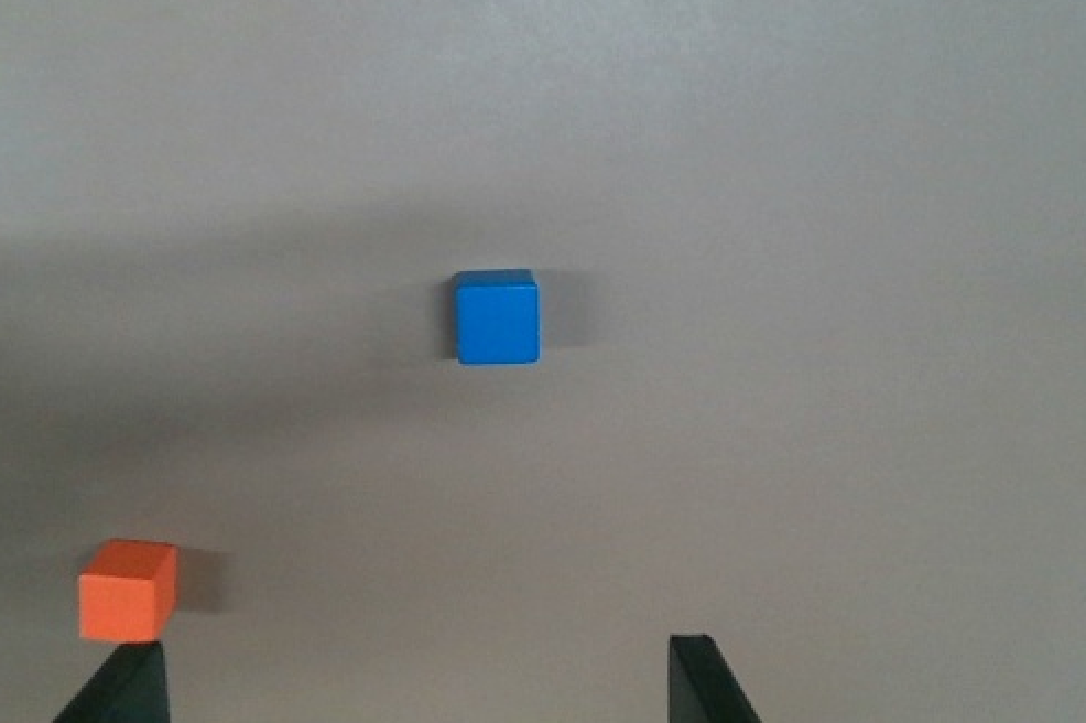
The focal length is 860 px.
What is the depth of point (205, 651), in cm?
62.9
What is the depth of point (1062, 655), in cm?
63.6
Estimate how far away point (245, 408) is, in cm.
57.9
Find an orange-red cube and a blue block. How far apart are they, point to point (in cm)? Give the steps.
Orange-red cube: at (128, 580), depth: about 56.2 cm
Blue block: at (496, 303), depth: about 51.1 cm
Difference in the image plane: about 30.2 cm
Depth difference = 56.2 - 51.1 = 5.1 cm
Straight-line distance = sqrt(difference in the image plane^2 + depth difference^2) = sqrt(30.2^2 + 5.1^2) = 30.6 cm
